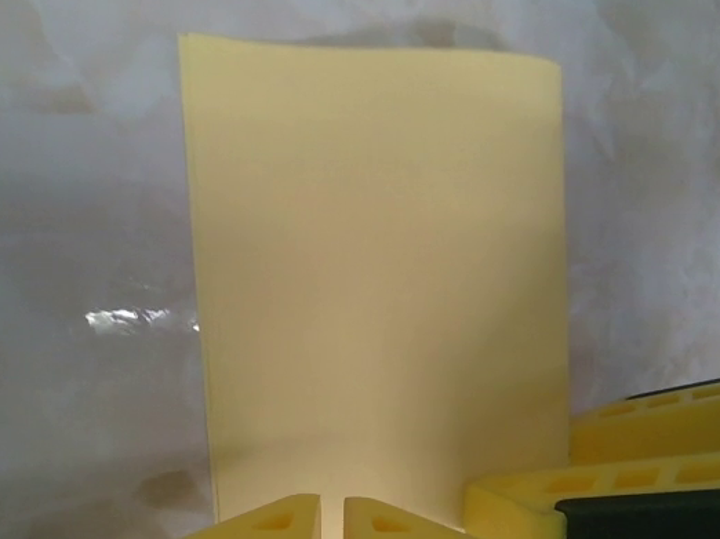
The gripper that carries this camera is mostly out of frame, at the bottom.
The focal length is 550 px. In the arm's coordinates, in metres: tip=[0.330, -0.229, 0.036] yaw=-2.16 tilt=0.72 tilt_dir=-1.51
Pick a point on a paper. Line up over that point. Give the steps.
Paper: at (381, 243)
Spot straight below the gripper: (274, 485)
Gap right in the image ≈ 0.025 m
Gap up in the image ≈ 0.051 m
Image right, in the arm's axes = (cos(yaw), sin(yaw)) = (cos(-2.16), sin(-2.16)) = (-0.556, -0.831)
Image up, in the arm's axes = (-sin(yaw), cos(yaw)) = (0.831, -0.556)
Move = gap right × image right + gap up × image up = 0.025 × (-0.556, -0.831) + 0.051 × (0.831, -0.556) = (0.028, -0.049) m
Goal = tip + move = (0.330, -0.229) + (0.028, -0.049) = (0.358, -0.278) m
Length of the move = √(0.028² + (-0.049)²) = 0.056 m
Lined up already (within 0.02 m)? 0.056 ≥ 0.02, so no
